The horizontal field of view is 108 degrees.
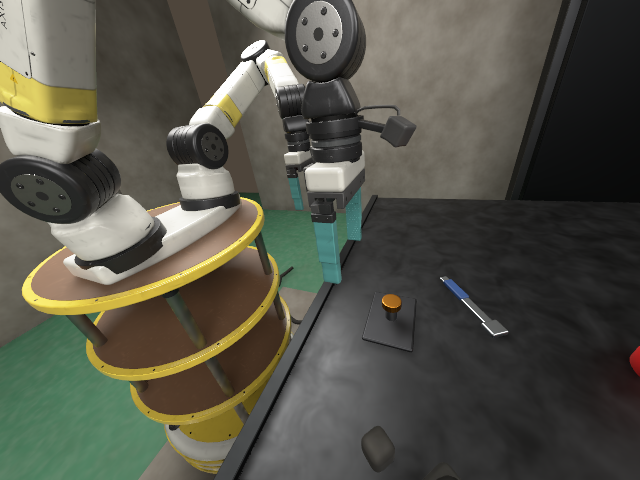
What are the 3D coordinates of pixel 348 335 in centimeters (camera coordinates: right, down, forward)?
(5.5, 18.5, 45.0)

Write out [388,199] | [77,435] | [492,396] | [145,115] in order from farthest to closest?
[145,115] → [77,435] → [388,199] → [492,396]

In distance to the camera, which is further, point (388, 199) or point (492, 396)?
point (388, 199)

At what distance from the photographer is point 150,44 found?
228.8cm

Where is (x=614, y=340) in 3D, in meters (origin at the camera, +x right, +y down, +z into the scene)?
(0.481, 0.164, 0.380)

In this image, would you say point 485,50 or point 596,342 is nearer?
point 596,342

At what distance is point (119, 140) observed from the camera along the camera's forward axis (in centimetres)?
212.7

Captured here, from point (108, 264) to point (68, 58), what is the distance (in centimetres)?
33.1

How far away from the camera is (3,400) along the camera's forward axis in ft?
4.160

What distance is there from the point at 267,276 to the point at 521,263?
71.4 cm

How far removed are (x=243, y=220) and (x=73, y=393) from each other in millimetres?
1527

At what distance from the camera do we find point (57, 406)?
1.202 m

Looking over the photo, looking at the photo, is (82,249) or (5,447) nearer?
(82,249)

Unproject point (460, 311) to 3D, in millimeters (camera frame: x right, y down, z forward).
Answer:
(281, 143, 465)

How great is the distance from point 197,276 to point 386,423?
16.85 inches

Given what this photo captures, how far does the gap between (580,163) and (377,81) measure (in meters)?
1.537

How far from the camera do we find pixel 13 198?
1.239 ft

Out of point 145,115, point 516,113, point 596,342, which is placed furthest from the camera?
point 145,115

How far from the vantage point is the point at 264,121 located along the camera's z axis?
2609 mm

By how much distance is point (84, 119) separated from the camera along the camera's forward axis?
1.213 ft

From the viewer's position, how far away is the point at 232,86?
700mm

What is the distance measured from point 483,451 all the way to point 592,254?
0.575 meters

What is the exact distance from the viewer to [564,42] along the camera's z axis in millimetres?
1126
